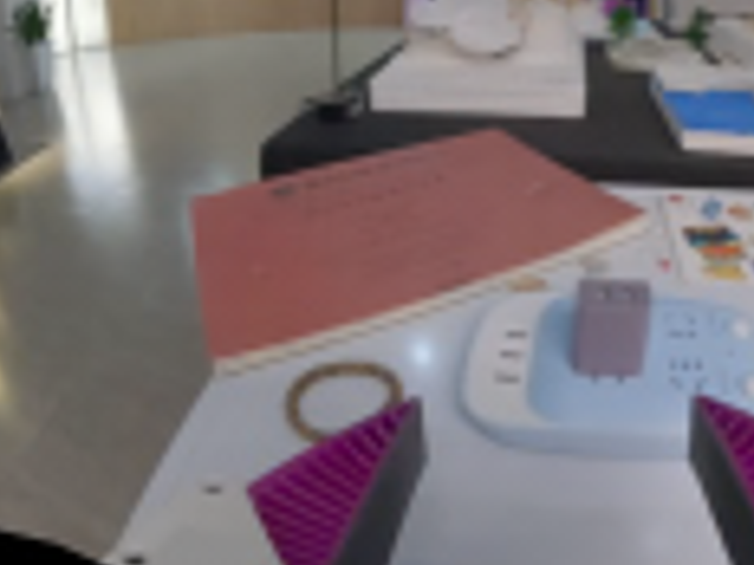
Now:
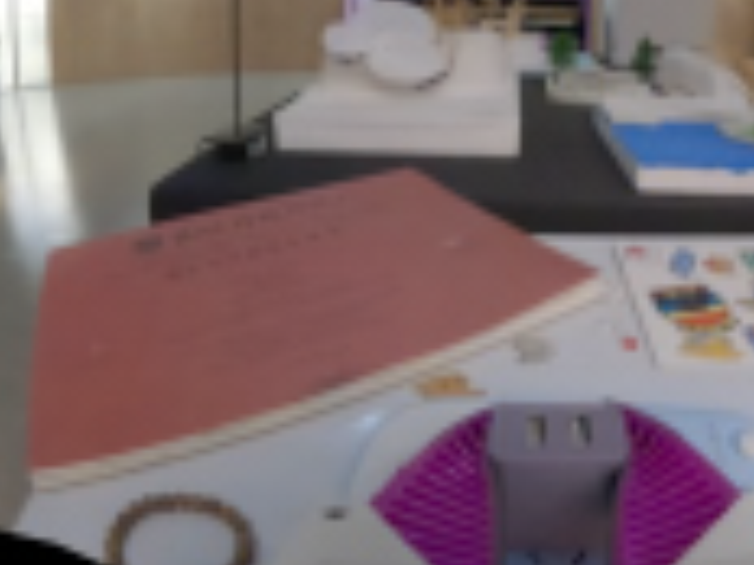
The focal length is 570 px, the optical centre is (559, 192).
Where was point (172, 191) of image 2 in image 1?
[283, 148]
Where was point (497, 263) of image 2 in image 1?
[568, 204]
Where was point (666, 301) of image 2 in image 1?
[694, 236]
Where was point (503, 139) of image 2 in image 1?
[571, 103]
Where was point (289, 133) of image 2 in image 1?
[382, 95]
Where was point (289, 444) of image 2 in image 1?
[423, 326]
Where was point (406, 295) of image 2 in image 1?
[501, 226]
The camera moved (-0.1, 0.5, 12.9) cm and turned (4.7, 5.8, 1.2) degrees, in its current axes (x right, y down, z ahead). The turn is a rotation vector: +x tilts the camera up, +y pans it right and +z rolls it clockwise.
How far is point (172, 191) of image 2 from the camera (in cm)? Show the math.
Same point in image 1: (283, 148)
Lens distortion: too large to triangulate
Depth ≈ 56.7 cm
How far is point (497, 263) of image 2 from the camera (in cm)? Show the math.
Same point in image 1: (568, 204)
Lens distortion: small
Corrected for the turn = (568, 204) rotated by (-4.7, -5.8, -1.2) degrees = (511, 252)
Parallax in x = 511 - 497 = 14 px
Pixels from centre = 511 - 559 = -48 px
Depth = (focal length * move right - pixels from centre * move ahead) / parallax = (570 * (-0.1) - (-48) * 12.9) / 14 = (-57 - (-619.2)) / 14 = 562.2 / 14 = 40.2 cm
